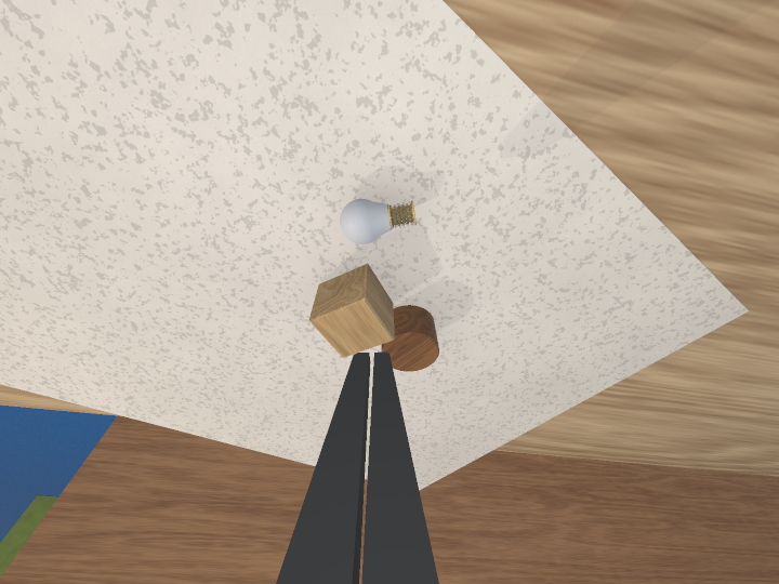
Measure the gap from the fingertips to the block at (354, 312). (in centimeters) Measured at the fingertips, my distance to the block at (354, 312) is 3.7cm.
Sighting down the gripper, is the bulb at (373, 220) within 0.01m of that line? No
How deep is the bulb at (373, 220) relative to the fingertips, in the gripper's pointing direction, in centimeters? Projected onto the approach axis, the distance from the fingertips to the bulb at (373, 220) comes to 5.0cm.
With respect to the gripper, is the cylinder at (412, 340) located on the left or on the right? Relative to the end effector, the cylinder at (412, 340) falls on the right.
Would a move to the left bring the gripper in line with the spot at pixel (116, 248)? Yes
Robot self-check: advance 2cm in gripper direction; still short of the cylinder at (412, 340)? Yes
